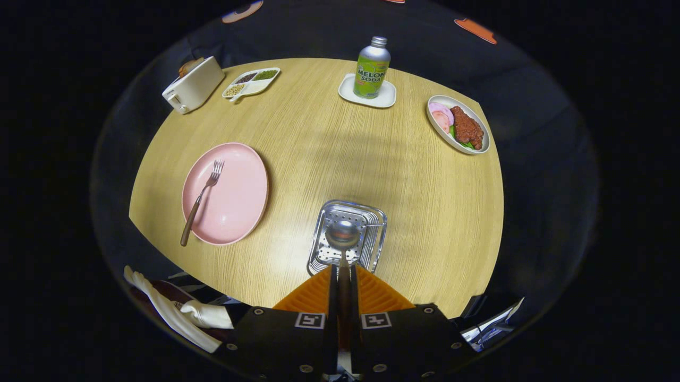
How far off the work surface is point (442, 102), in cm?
2.0 cm
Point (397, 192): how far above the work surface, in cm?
0.0 cm
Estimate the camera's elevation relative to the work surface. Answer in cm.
27.6 cm
